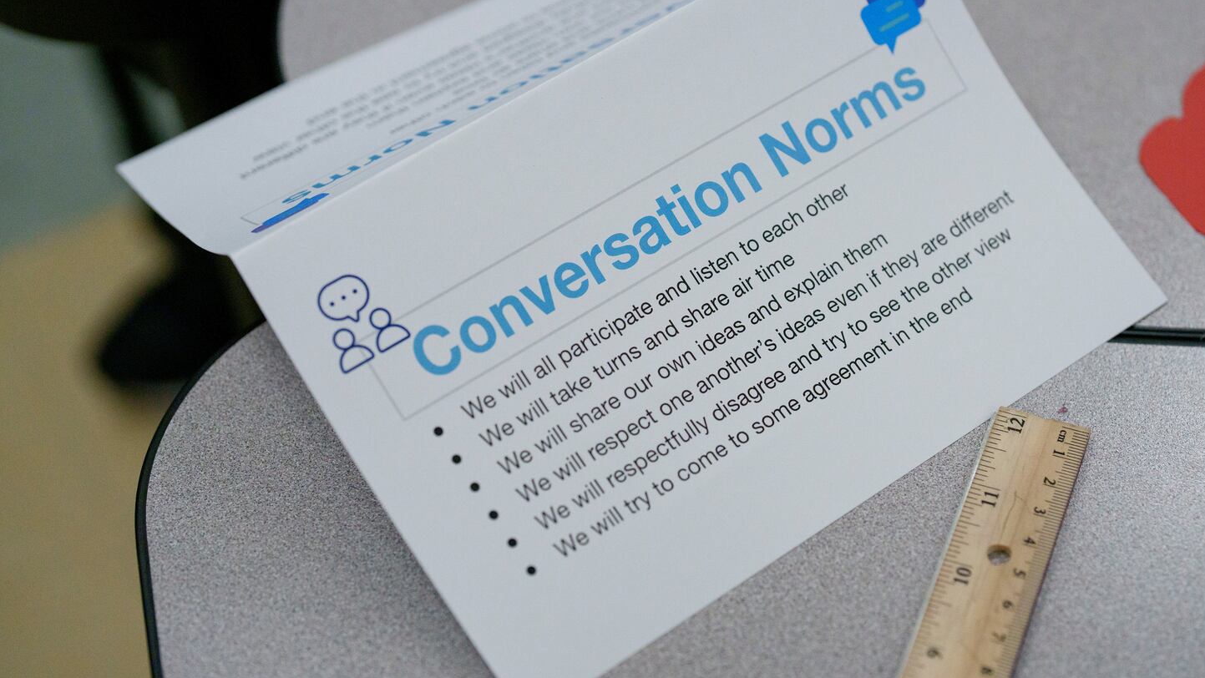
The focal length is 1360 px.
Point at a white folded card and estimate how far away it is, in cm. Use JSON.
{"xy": [688, 301], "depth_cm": 38.7}
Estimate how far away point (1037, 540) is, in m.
0.377
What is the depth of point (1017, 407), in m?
0.402
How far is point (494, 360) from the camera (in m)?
0.370
